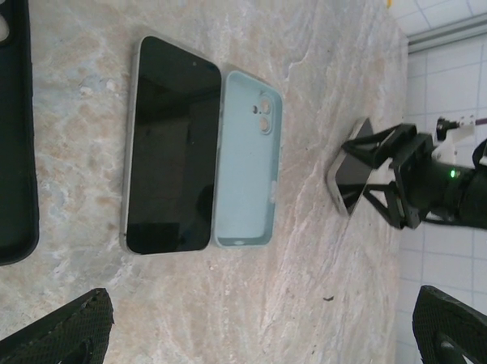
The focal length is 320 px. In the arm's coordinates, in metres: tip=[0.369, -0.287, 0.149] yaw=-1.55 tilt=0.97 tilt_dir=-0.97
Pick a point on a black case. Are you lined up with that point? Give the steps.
Black case: pixel (19, 190)
Spot straight below the gripper: (78, 250)
Error right in the picture ~ -0.029 m
Error up in the picture ~ 0.037 m
Picture right, in the arm's axes = (cos(yaw), sin(yaw)) = (cos(-1.55), sin(-1.55)) = (0.021, -1.000)
Picture up, in the arm's axes = (-sin(yaw), cos(yaw)) = (1.000, 0.021)
Move = error right * picture right + error up * picture up = -0.029 * (0.021, -1.000) + 0.037 * (1.000, 0.021) = (0.036, 0.030) m
Goal = tip + move = (0.369, -0.287) + (0.036, 0.030) = (0.405, -0.257) m
Distance to move = sqrt(0.036**2 + 0.030**2) = 0.047 m
Lined up (within 0.02 m)? 0.047 >= 0.02, so no
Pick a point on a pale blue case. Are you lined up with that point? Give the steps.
Pale blue case: pixel (249, 150)
Spot straight below the gripper: (78, 250)
Error right in the picture ~ 0.147 m
Error up in the picture ~ 0.073 m
Picture right, in the arm's axes = (cos(yaw), sin(yaw)) = (cos(-1.55), sin(-1.55)) = (0.021, -1.000)
Picture up, in the arm's axes = (-sin(yaw), cos(yaw)) = (1.000, 0.021)
Move = error right * picture right + error up * picture up = 0.147 * (0.021, -1.000) + 0.073 * (1.000, 0.021) = (0.076, -0.145) m
Goal = tip + move = (0.369, -0.287) + (0.076, -0.145) = (0.445, -0.432) m
Distance to move = sqrt(0.076**2 + (-0.145)**2) = 0.164 m
Lined up (within 0.02 m)? 0.164 >= 0.02, so no
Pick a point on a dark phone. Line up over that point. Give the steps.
Dark phone: pixel (352, 177)
Spot straight below the gripper: (78, 250)
Error right in the picture ~ 0.333 m
Error up in the picture ~ 0.052 m
Picture right, in the arm's axes = (cos(yaw), sin(yaw)) = (cos(-1.55), sin(-1.55)) = (0.021, -1.000)
Picture up, in the arm's axes = (-sin(yaw), cos(yaw)) = (1.000, 0.021)
Move = error right * picture right + error up * picture up = 0.333 * (0.021, -1.000) + 0.052 * (1.000, 0.021) = (0.059, -0.332) m
Goal = tip + move = (0.369, -0.287) + (0.059, -0.332) = (0.428, -0.619) m
Distance to move = sqrt(0.059**2 + (-0.332)**2) = 0.337 m
Already lined up (within 0.02 m)? 0.337 >= 0.02, so no
